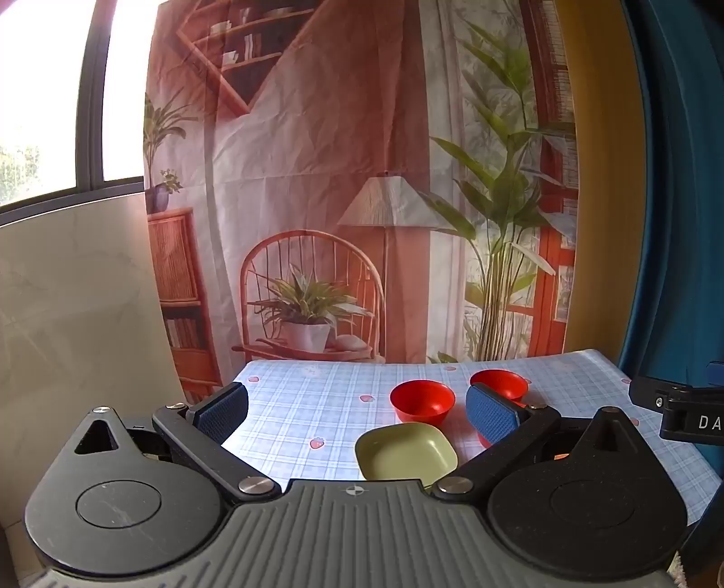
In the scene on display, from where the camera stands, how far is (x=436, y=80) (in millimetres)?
665

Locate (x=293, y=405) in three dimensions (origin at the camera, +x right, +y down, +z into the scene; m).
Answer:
(-0.126, 0.209, 0.662)

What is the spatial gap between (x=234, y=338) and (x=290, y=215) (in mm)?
434

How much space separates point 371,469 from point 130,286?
1062mm

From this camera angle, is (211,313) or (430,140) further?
(211,313)

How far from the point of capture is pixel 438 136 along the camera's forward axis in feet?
2.340

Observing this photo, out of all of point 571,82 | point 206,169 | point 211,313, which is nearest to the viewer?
point 571,82

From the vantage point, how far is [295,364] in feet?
2.724

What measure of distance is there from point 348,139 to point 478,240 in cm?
40.3

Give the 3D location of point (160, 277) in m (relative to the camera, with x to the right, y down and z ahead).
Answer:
(-0.645, -0.087, 0.986)

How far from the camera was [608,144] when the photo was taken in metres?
0.647

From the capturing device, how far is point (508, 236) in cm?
76.0

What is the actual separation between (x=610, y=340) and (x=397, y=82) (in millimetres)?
951

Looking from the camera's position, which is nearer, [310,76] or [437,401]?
[437,401]

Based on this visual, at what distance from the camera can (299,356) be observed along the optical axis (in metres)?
0.971

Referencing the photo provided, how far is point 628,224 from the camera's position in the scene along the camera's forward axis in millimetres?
700

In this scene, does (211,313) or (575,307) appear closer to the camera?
(575,307)

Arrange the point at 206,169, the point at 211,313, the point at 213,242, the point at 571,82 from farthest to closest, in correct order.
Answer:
the point at 211,313, the point at 213,242, the point at 206,169, the point at 571,82

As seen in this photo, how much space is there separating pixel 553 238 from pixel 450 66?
0.500 meters

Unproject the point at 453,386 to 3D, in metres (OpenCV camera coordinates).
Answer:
(0.215, 0.180, 0.699)

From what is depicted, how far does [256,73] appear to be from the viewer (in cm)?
72.4

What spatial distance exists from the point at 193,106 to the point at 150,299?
26.75 inches

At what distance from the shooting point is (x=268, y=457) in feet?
1.694
